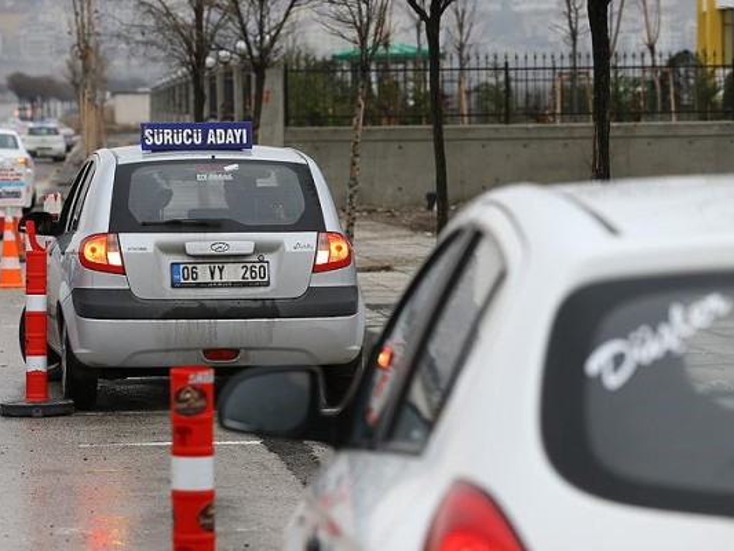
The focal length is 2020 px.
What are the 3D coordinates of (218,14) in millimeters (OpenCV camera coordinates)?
(-2993, -5252, 40587)

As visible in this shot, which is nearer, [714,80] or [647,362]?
[647,362]

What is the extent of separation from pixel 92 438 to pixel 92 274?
100 centimetres

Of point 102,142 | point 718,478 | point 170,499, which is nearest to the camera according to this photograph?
point 718,478

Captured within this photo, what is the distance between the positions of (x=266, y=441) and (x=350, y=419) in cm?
599

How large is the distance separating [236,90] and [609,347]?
3831 cm

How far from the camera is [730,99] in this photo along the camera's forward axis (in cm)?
3158

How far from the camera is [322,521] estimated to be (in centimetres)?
393

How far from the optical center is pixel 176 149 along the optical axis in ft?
38.8

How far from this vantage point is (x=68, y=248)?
11.4 metres

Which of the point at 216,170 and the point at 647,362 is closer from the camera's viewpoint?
the point at 647,362

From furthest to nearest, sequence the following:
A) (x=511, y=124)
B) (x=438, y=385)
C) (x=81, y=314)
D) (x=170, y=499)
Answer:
(x=511, y=124) → (x=81, y=314) → (x=170, y=499) → (x=438, y=385)

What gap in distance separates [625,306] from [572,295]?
84mm

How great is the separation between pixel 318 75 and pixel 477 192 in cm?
358

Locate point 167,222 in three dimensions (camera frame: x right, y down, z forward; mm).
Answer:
(-1093, -290, 11040)

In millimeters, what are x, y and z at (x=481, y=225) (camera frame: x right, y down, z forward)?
(211, -93, 3721)

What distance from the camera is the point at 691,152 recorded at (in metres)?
31.0

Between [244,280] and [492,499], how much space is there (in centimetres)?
799

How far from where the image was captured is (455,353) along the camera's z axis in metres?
3.69

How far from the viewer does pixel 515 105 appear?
31764 mm

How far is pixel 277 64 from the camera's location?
106 ft

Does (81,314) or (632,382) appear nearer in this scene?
(632,382)

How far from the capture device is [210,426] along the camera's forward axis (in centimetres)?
582
